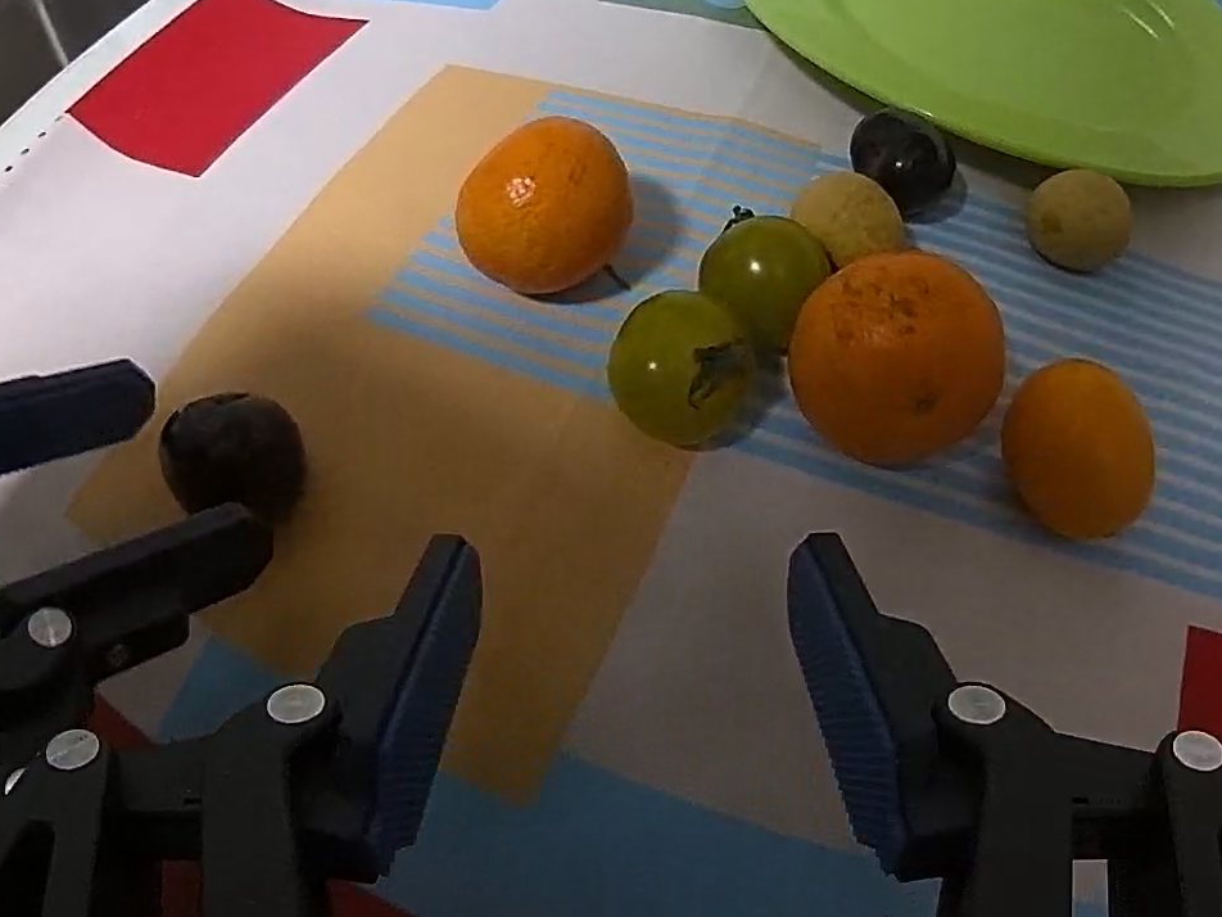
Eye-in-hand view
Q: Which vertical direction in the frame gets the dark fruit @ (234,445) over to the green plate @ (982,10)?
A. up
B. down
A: A
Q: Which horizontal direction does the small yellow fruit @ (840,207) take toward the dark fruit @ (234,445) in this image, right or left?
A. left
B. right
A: A
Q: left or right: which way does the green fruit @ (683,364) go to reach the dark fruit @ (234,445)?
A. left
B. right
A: A
